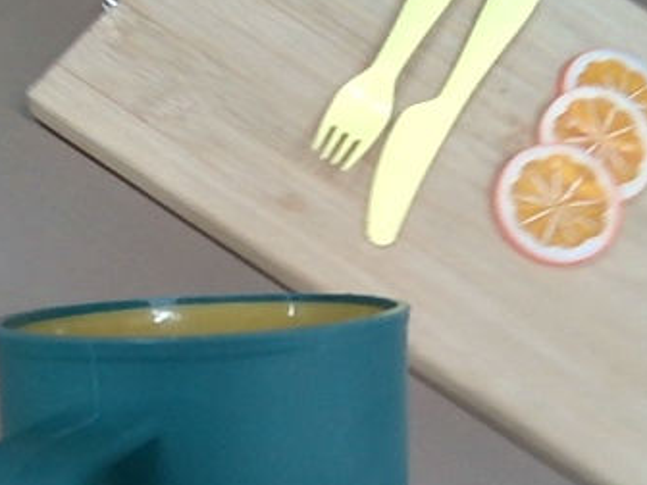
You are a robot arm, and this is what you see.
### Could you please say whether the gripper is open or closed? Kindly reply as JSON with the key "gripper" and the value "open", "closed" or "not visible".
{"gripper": "not visible"}

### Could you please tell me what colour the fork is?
Pale yellow

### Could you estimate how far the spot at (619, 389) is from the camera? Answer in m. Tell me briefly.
About 0.324 m from the camera.

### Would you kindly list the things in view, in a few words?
Mug, fork, knife, orange slices, wooden board

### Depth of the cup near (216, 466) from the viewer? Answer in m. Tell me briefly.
Approximately 0.093 m.

